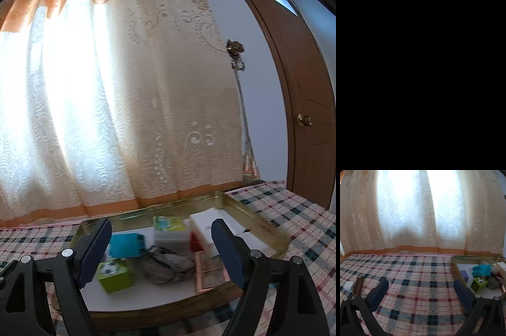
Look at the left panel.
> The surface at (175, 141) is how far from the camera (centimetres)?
Around 37.0 centimetres.
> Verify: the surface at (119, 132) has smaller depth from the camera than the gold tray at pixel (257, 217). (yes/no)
No.
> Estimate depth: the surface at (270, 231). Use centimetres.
Around 17.8 centimetres.
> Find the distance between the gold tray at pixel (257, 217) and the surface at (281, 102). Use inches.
Around 22.4 inches.
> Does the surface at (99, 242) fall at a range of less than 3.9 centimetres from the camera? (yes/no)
No.
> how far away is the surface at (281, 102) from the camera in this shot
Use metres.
Around 0.498 metres.
